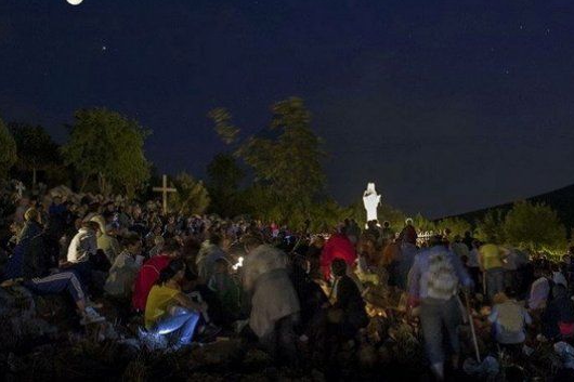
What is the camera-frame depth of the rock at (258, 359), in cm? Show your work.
Edge pixels: (242, 360), (269, 360)
Physical size across the view ~ 32.2 cm
Size in the image = 269 - 242 = 27 px
Focal length ~ 760 px
Depth = focal length * physical size / size in the image = 760 * 32.2 / 27 = 906.4 cm
